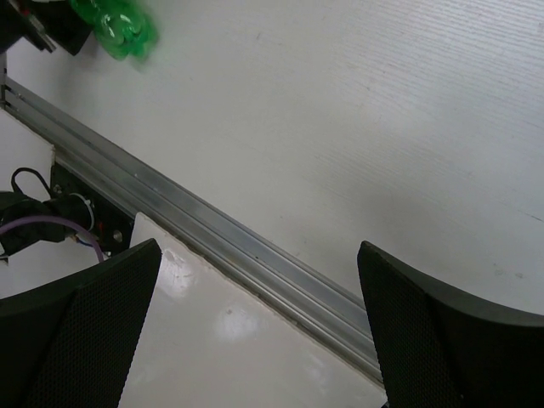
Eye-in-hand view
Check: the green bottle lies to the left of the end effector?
yes
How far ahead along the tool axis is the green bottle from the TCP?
Something like 12.3 inches.
